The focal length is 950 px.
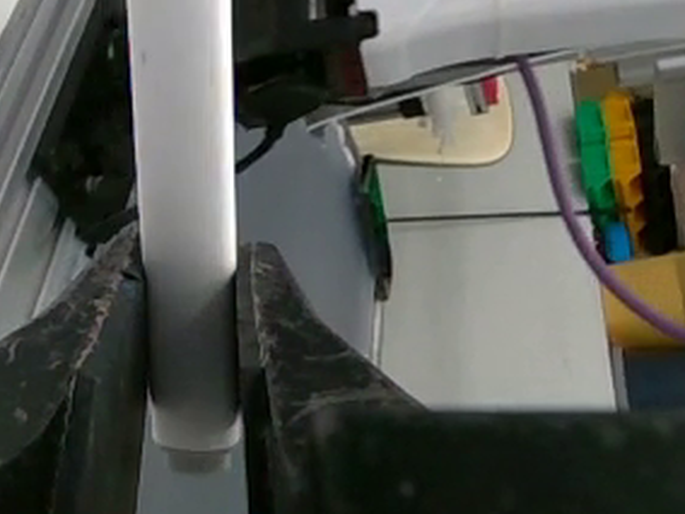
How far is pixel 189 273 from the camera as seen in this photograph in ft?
0.437

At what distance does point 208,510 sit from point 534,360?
2.178 m

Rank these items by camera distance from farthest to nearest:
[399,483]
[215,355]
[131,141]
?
[131,141] → [215,355] → [399,483]

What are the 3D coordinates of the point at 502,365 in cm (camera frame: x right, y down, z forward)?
(42.7, 28.8, 268.4)

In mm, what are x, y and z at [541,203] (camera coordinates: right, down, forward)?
(581, -163, 2887)

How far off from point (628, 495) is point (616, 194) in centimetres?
294.0

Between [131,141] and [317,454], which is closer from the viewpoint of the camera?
[317,454]

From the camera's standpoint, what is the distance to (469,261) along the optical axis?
2.837 metres

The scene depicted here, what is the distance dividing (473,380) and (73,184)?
2301mm

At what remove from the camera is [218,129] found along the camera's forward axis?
0.128 m

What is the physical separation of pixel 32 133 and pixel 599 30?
0.887 feet

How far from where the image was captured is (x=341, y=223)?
0.927 metres

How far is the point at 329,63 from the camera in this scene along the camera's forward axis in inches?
17.64

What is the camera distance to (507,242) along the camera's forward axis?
9.342 ft

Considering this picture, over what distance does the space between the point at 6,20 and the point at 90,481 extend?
0.392 meters

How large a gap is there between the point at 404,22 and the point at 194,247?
1.100ft

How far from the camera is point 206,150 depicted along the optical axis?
0.418 ft

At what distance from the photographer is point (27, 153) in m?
0.429

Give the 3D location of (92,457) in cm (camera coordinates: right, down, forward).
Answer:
(-2.0, 1.6, 7.6)

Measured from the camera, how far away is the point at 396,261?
9.386ft

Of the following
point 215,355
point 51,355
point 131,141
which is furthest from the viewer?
point 131,141

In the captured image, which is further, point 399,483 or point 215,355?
point 215,355
